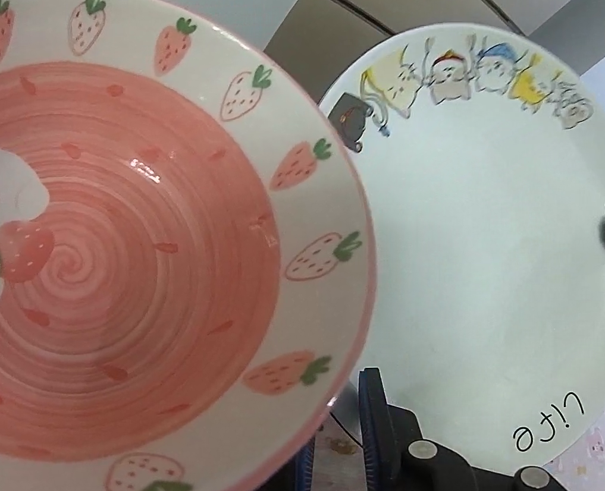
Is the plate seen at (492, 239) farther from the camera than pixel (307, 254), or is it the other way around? The plate seen at (492, 239).
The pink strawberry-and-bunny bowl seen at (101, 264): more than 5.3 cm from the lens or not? Yep.
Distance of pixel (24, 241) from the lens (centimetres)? 8 cm.
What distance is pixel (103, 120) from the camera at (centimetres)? 10 cm.
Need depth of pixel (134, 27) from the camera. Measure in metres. 0.09 m.
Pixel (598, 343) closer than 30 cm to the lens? Yep.
